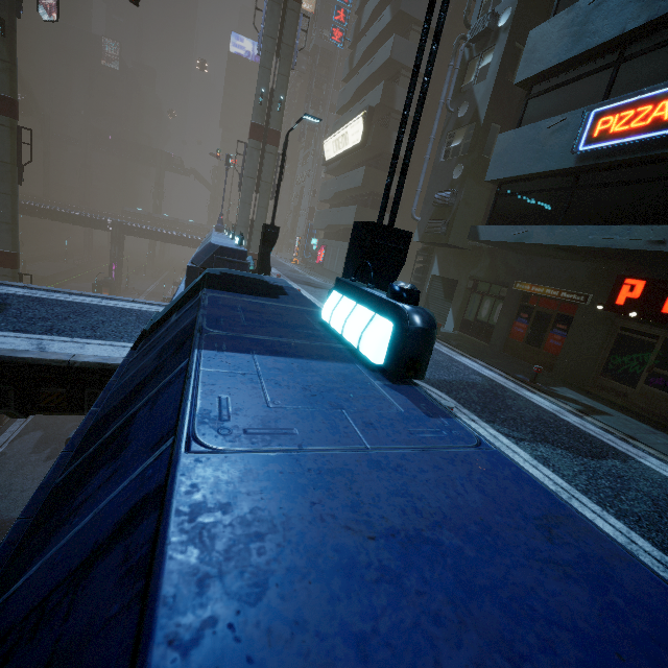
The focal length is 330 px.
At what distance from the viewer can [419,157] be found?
27.6 meters

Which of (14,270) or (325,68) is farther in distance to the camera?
(325,68)

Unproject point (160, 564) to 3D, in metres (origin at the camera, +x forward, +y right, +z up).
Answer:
(0.63, -0.33, -0.43)

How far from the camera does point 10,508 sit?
51.6ft

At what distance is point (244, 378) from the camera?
148cm

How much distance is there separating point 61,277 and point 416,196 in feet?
235

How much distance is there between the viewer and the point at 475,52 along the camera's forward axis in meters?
15.1

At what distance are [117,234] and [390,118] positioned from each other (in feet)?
152

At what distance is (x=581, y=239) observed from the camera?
836cm

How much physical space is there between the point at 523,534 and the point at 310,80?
63620mm

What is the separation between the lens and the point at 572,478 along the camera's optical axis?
5305 mm

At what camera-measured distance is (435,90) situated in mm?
26438

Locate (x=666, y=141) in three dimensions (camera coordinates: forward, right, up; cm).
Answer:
(700, 696, 403)

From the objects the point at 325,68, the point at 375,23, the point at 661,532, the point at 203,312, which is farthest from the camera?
the point at 325,68

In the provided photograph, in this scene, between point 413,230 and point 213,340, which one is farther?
point 413,230

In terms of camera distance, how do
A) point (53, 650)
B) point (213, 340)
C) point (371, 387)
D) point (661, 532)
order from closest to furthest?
point (53, 650), point (371, 387), point (213, 340), point (661, 532)

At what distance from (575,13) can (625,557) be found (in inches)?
547

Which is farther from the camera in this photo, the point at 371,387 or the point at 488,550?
the point at 371,387

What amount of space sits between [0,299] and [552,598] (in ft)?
34.7

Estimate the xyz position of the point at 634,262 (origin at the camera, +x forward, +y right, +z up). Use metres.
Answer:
(9.05, 8.13, 1.94)

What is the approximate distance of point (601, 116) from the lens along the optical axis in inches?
321

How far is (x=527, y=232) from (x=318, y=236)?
154 ft

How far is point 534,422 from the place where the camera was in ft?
24.0
